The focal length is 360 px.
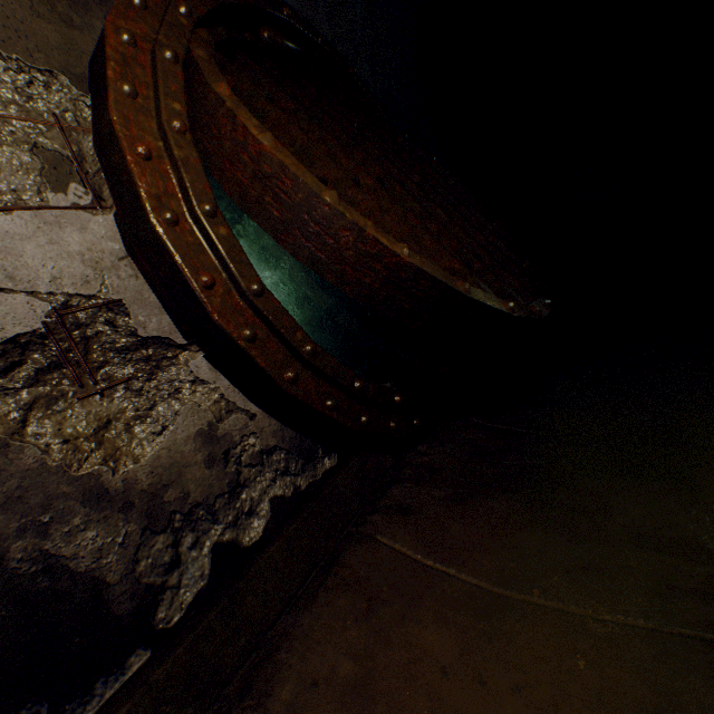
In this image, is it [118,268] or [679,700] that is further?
[118,268]

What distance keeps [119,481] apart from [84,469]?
0.37ft

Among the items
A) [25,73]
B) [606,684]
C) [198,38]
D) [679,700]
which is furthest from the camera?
[198,38]

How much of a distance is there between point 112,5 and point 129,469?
200 centimetres

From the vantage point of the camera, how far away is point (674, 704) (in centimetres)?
95

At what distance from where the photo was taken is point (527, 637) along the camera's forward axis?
4.02ft

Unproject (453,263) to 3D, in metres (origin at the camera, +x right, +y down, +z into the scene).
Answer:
(0.50, -0.48, 1.84)

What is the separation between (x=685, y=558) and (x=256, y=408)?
5.86 ft

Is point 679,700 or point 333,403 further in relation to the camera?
point 333,403

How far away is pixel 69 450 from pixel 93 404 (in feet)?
0.51

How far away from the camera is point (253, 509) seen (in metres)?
1.55

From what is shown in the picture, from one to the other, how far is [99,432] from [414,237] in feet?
5.34

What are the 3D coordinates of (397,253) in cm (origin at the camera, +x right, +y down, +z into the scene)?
(15, -38, 132)

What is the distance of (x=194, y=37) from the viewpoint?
1610mm

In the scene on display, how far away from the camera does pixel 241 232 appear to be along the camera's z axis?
4.44 m

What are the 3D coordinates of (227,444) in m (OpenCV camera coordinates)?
(-0.56, 0.38, 1.53)

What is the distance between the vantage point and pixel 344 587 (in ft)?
4.79

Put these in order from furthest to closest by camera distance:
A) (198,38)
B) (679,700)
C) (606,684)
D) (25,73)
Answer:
(198,38) > (25,73) > (606,684) > (679,700)

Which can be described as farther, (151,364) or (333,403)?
(333,403)

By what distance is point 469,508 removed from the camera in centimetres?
184

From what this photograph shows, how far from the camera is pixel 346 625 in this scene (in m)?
1.33

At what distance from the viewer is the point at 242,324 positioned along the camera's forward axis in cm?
145

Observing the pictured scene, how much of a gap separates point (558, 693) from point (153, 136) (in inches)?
91.6
